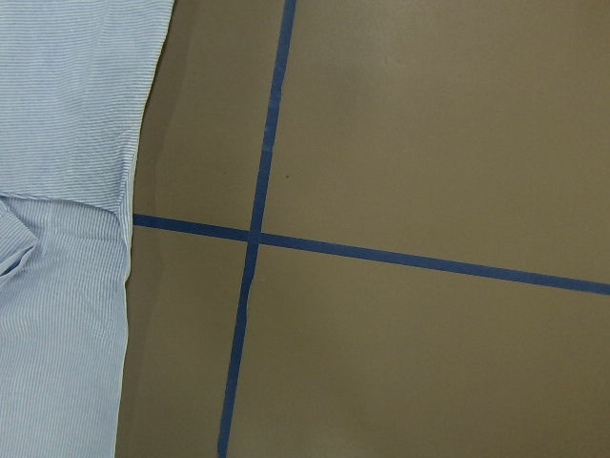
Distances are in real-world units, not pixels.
The segment joining the point at [81, 321] and the point at [354, 271] has a length of 244 mm.
The image puts the point at [11, 267] at a depth of 375 mm.
The distance from the point at [266, 58] to the point at [11, 267] is 282 mm.
Judging by eye, the point at [354, 271] is 391 mm from the camera.
The distance between the camera and the point at [89, 306] comes out to 386 mm.
The camera is separated from the point at [101, 47] by 368 mm.
In camera coordinates, the point at [266, 58] has a depth of 378 mm.
The vector from the point at [89, 306] to the point at [577, 348] has a length of 439 mm.
